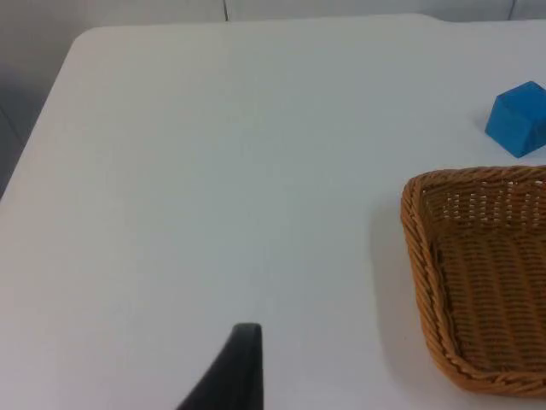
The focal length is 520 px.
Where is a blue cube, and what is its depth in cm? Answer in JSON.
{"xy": [518, 118], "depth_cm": 51.9}
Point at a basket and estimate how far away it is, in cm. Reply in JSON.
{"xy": [418, 248], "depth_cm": 40.2}
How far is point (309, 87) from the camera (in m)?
0.64
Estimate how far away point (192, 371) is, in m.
0.41
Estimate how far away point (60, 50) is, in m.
0.77
